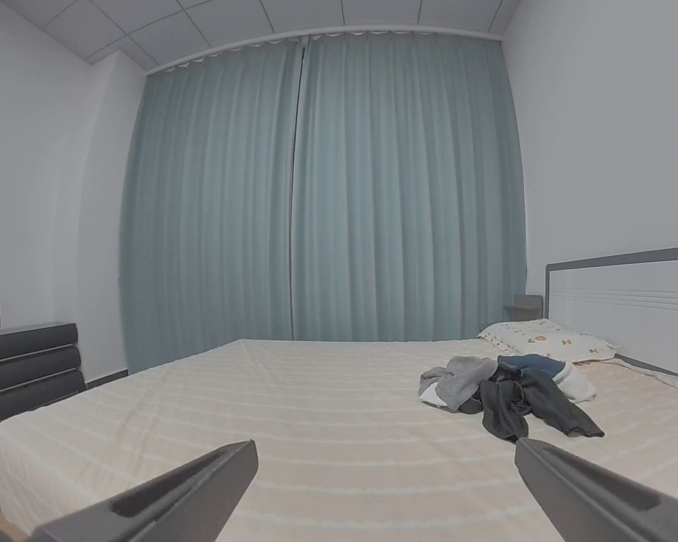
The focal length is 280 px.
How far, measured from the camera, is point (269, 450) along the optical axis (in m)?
0.49

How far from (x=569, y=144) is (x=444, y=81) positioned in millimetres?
1175

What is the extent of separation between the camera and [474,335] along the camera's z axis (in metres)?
1.82

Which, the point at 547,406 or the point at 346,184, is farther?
the point at 346,184

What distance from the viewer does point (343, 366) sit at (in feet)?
3.56

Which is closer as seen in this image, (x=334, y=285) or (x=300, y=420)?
(x=300, y=420)

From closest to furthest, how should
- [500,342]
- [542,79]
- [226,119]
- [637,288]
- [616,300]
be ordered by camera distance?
[637,288] < [616,300] < [500,342] < [542,79] < [226,119]

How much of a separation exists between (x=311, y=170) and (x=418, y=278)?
108.3cm

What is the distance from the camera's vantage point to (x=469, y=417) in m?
0.57

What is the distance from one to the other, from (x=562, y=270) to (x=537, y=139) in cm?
94.3

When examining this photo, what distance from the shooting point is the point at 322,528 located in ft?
0.93

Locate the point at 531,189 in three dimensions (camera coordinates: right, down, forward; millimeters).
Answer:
(1321, -618, 1684)

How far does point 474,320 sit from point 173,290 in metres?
2.33

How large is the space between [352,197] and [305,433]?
1662 mm

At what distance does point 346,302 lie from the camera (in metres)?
1.93

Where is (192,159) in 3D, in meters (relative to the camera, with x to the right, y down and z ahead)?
(-1.211, -0.926, 2.180)

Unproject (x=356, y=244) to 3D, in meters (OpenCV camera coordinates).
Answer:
(0.115, -0.182, 1.947)

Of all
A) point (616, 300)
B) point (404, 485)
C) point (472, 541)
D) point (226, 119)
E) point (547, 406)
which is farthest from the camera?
point (226, 119)

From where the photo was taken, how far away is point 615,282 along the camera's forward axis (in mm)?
842

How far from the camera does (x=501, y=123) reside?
6.071ft

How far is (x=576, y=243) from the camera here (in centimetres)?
116.6

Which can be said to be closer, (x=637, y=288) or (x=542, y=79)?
(x=637, y=288)

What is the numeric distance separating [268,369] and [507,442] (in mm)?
908
